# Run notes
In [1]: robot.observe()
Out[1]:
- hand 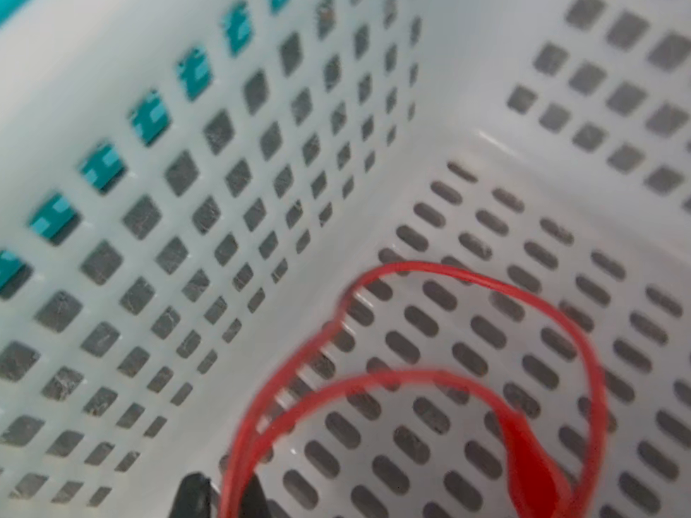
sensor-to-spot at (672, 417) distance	15.4 cm
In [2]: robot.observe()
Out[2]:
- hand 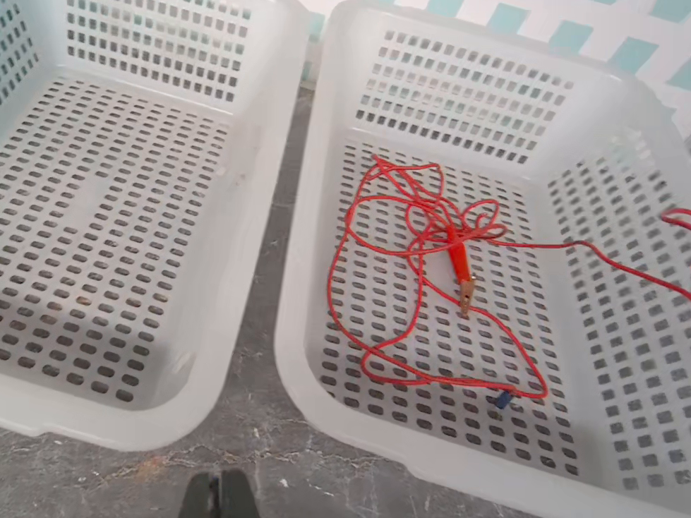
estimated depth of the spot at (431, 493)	31.2 cm
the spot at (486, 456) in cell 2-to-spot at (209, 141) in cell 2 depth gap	17.9 cm
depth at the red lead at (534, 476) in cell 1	14.3 cm
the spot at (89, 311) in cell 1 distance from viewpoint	7.4 cm
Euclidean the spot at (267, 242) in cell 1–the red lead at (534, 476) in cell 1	9.1 cm
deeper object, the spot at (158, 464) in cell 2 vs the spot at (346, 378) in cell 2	the spot at (346, 378) in cell 2
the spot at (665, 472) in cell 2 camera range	32.8 cm
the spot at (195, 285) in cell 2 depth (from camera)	31.1 cm
